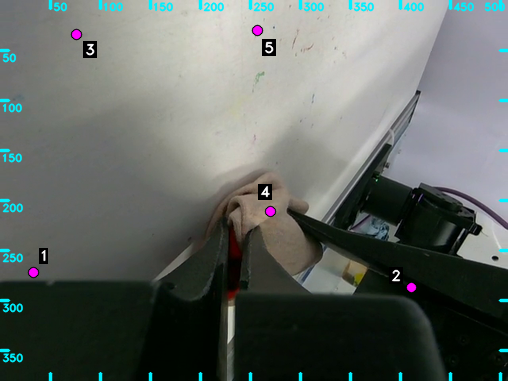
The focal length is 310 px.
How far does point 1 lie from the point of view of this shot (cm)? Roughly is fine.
8 centimetres
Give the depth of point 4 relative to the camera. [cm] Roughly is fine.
16 centimetres
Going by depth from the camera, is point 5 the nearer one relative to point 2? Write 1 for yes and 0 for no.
1
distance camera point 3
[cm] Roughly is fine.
7 centimetres
